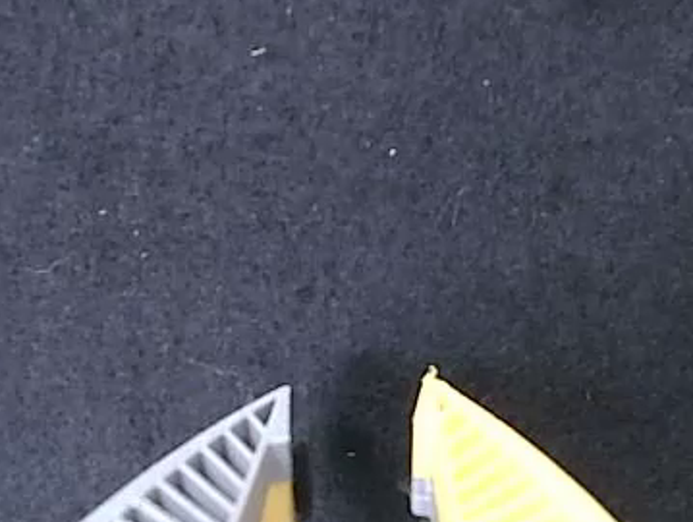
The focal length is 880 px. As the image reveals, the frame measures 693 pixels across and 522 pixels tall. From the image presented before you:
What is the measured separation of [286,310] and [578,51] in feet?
0.18

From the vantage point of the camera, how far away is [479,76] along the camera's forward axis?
121 millimetres

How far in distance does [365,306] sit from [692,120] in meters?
0.05

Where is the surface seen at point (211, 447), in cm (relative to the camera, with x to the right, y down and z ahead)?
(-1.7, 2.3, 10.7)

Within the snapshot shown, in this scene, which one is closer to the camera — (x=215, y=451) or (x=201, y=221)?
(x=215, y=451)

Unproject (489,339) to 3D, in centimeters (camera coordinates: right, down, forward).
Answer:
(2.0, 1.1, 12.1)

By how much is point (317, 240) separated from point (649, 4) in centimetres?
5.5

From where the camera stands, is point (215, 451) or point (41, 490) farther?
point (41, 490)

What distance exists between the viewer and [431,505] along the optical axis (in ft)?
0.34

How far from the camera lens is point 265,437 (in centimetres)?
10.8

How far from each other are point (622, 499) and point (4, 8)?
113 millimetres

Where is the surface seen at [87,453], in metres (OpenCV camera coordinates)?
(-0.038, 0.028, 0.130)

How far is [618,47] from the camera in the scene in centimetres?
11.8

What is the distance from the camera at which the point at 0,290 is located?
0.13 meters

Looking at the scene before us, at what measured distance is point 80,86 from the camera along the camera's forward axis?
0.13m

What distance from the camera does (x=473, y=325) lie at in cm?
12.1

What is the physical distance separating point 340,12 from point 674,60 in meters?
0.05

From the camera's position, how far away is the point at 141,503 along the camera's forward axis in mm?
96

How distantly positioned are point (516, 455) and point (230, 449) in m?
0.04

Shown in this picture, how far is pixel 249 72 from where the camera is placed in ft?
0.41
